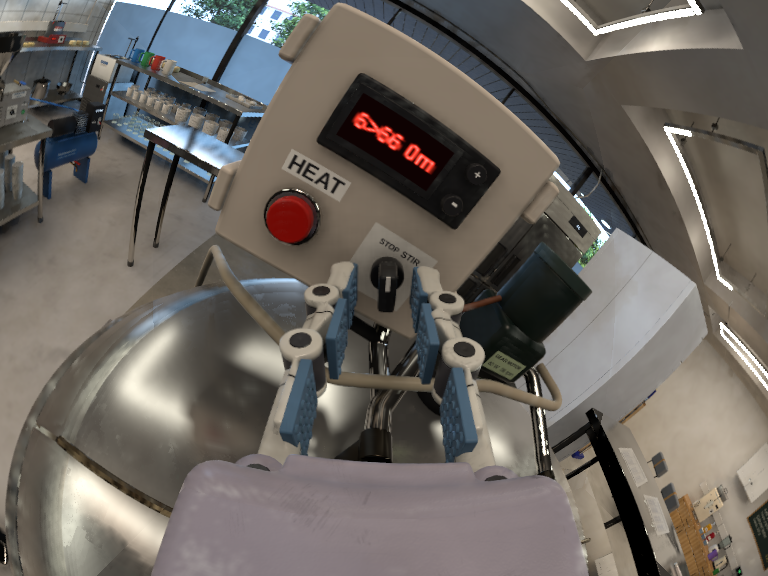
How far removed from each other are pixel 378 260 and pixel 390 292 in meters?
0.025

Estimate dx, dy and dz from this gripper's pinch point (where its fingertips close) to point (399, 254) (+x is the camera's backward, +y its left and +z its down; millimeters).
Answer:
(-24, -9, -25)

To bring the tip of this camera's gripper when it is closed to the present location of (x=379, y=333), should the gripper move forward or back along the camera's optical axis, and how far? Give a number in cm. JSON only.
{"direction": "forward", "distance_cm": 9.5}

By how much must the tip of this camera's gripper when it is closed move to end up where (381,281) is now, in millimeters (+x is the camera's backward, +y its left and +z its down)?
(-1, 1, -10)

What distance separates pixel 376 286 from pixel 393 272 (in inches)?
0.90

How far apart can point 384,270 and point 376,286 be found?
21 millimetres

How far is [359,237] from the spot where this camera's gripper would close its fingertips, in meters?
0.041

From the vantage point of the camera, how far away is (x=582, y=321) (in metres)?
1.385

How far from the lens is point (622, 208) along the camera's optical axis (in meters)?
2.683

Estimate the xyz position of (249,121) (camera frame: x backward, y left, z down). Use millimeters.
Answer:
(-2377, 1327, -1642)

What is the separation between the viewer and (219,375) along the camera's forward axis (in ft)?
0.642

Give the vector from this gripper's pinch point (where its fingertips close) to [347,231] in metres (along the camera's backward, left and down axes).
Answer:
(-0.017, 0.020, -0.037)

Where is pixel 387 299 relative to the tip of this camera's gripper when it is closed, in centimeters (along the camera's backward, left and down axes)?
(-0.6, -0.2, -0.1)

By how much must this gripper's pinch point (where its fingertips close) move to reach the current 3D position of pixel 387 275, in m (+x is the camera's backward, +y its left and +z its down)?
(-0.001, -0.002, -0.013)

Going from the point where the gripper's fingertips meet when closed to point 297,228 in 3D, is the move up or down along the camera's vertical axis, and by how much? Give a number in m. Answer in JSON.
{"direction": "up", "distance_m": 0.037}

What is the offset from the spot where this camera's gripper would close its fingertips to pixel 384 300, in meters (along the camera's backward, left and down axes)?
(-0.007, 0.000, -0.001)

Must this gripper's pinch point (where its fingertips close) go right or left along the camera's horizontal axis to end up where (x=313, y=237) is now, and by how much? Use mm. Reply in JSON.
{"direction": "left", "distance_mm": 38}

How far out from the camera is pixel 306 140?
5.18 inches

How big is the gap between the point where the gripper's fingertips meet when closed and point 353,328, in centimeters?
9.9

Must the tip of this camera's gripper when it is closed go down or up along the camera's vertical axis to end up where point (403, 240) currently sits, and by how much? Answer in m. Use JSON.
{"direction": "up", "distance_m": 0.033}
